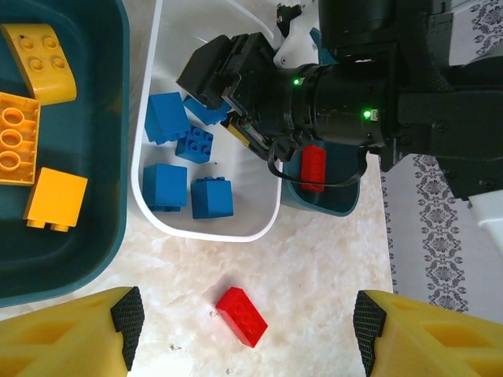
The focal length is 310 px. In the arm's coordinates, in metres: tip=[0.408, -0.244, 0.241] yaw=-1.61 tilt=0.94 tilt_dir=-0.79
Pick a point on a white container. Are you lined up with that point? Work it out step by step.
White container: pixel (185, 23)
Spot straight below the gripper: (89, 270)
Gap right in the image ≈ 0.084 m
Gap up in the image ≈ 0.255 m
Image right, in the arm's axes = (cos(yaw), sin(yaw)) = (cos(-1.61), sin(-1.61)) = (-0.039, -0.999)
Image up, in the arm's axes = (-sin(yaw), cos(yaw)) = (0.999, -0.039)
Move = gap right * image right + gap up * image up = 0.084 * (-0.039, -0.999) + 0.255 * (0.999, -0.039) = (0.251, -0.094) m
New position = tip + move = (0.408, -0.244) + (0.251, -0.094) = (0.659, -0.338) m
Distance to move = sqrt(0.251^2 + (-0.094)^2) = 0.268 m
Lined up (within 0.02 m)? 0.268 >= 0.02, so no
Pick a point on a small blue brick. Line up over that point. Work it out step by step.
Small blue brick: pixel (194, 147)
Spot straight below the gripper: (89, 270)
Gap right in the image ≈ 0.101 m
Gap up in the image ≈ 0.118 m
Image right, in the arm's axes = (cos(yaw), sin(yaw)) = (cos(-1.61), sin(-1.61)) = (-0.039, -0.999)
Image up, in the arm's axes = (-sin(yaw), cos(yaw)) = (0.999, -0.039)
Move = gap right * image right + gap up * image up = 0.101 * (-0.039, -0.999) + 0.118 * (0.999, -0.039) = (0.114, -0.106) m
New position = tip + move = (0.408, -0.244) + (0.114, -0.106) = (0.522, -0.350) m
Distance to move = sqrt(0.114^2 + (-0.106)^2) = 0.156 m
Lined up before moving (within 0.02 m)? 0.156 >= 0.02, so no
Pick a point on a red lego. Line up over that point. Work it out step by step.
Red lego: pixel (236, 309)
Spot straight below the gripper: (89, 270)
Gap right in the image ≈ 0.167 m
Gap up in the image ≈ -0.051 m
Image right, in the arm's axes = (cos(yaw), sin(yaw)) = (cos(-1.61), sin(-1.61)) = (-0.039, -0.999)
Image up, in the arm's axes = (-sin(yaw), cos(yaw)) = (0.999, -0.039)
Move = gap right * image right + gap up * image up = 0.167 * (-0.039, -0.999) + (-0.051) * (0.999, -0.039) = (-0.057, -0.165) m
New position = tip + move = (0.408, -0.244) + (-0.057, -0.165) = (0.351, -0.409) m
Distance to move = sqrt((-0.057)^2 + (-0.165)^2) = 0.175 m
Lined up before moving (within 0.02 m)? 0.175 >= 0.02, so no
